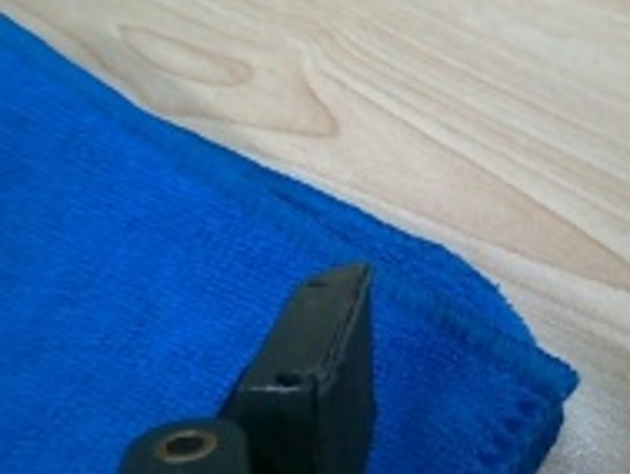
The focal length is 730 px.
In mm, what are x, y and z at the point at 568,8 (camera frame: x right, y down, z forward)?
(56, -51, 155)

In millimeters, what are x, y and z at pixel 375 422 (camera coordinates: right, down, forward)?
(8, 25, 99)

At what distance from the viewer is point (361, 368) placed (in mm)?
86

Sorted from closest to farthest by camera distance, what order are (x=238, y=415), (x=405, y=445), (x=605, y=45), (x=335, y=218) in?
(x=238, y=415) < (x=405, y=445) < (x=335, y=218) < (x=605, y=45)

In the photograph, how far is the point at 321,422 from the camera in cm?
6.9

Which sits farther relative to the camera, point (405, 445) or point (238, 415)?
point (405, 445)

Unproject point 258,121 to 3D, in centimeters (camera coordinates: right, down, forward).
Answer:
(-1.1, -2.4, 16.0)

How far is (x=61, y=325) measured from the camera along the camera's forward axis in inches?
4.94

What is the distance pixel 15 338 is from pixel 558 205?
0.097 meters

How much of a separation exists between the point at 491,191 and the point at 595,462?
55 millimetres

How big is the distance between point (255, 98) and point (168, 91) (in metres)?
0.020

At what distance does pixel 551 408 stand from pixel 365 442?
2.6 cm

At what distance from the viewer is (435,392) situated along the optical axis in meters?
0.097

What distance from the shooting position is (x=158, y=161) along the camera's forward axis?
0.136 m

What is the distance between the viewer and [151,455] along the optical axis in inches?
2.66

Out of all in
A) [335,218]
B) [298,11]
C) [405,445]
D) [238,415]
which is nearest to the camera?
[238,415]

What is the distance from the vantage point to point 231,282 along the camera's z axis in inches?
4.73

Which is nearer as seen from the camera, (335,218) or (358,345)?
(358,345)

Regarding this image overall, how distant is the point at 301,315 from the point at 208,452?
0.021 metres

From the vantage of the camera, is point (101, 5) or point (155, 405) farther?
point (101, 5)

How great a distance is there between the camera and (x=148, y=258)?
0.417 ft

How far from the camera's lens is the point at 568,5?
0.509ft

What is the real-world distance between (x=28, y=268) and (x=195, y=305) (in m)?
0.032
